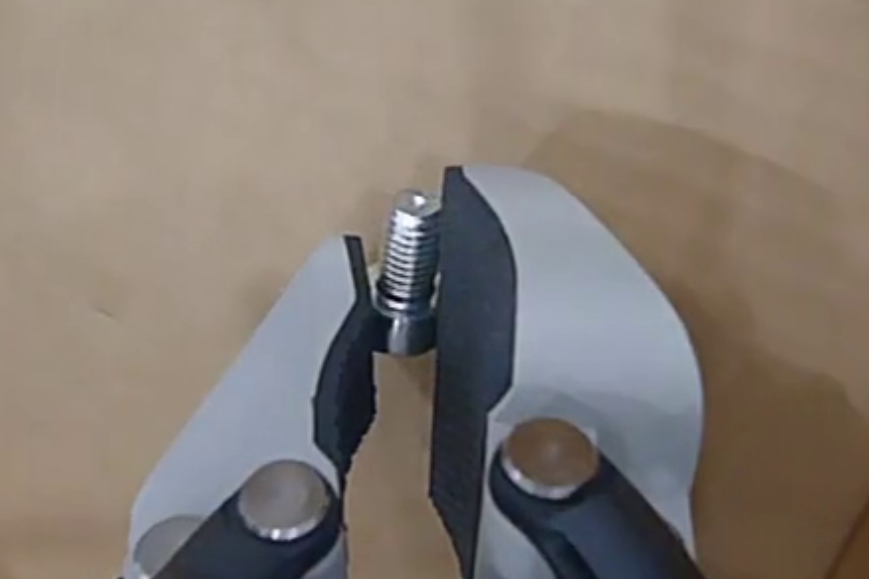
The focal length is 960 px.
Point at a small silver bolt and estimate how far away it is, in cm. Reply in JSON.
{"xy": [405, 272], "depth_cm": 11.9}
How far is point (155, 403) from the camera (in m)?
0.143
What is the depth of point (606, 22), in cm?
11.0
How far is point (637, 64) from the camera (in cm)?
11.0
